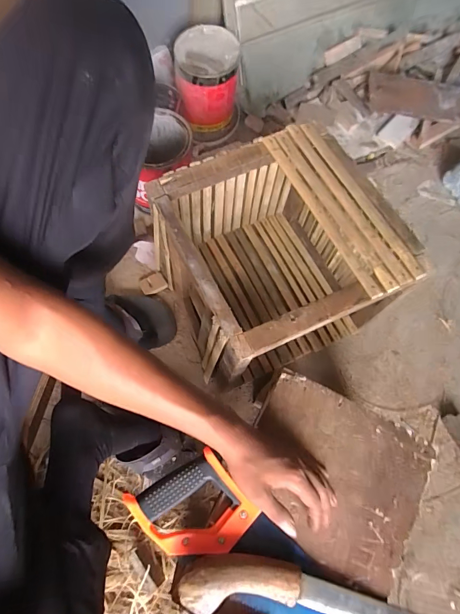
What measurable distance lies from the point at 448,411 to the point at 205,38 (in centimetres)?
95.9

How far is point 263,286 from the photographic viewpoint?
0.77 metres

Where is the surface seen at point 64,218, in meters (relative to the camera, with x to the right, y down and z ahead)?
(-0.158, -0.082, 0.320)

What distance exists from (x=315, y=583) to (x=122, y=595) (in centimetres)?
36.7

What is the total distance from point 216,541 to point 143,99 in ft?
1.55

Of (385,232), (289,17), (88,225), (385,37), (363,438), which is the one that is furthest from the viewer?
(385,37)

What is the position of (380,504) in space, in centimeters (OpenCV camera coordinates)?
(18.6, 25.2, 45.5)

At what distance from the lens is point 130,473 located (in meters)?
0.65

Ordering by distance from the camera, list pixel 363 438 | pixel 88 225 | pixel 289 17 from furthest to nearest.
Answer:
1. pixel 289 17
2. pixel 363 438
3. pixel 88 225

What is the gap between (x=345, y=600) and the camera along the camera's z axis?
39.9 centimetres

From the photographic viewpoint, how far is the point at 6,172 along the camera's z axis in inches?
10.98

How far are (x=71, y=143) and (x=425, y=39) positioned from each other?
1198 mm

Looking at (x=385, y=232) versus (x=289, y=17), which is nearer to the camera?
(x=385, y=232)

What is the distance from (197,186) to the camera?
0.57 meters

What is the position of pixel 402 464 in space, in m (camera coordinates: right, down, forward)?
(0.217, 0.206, 0.471)

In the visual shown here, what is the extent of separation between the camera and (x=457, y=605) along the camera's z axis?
59.9 centimetres

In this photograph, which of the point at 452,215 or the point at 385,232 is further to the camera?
the point at 452,215

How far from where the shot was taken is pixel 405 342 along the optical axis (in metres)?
0.78

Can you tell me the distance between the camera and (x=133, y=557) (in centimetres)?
57.5

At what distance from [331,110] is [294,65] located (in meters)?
0.15

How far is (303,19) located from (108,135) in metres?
0.90

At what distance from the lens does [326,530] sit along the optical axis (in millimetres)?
436

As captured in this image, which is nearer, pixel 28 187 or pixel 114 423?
pixel 28 187
